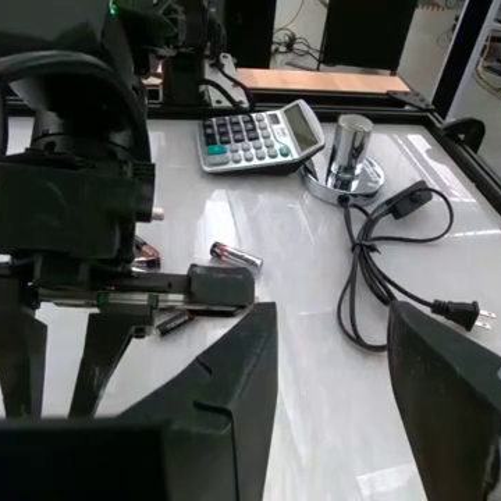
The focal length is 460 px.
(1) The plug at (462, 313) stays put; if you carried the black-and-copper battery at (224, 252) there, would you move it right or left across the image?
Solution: Right.
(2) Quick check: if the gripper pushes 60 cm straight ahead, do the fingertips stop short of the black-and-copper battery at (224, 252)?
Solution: No.
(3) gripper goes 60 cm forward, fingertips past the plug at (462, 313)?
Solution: Yes.
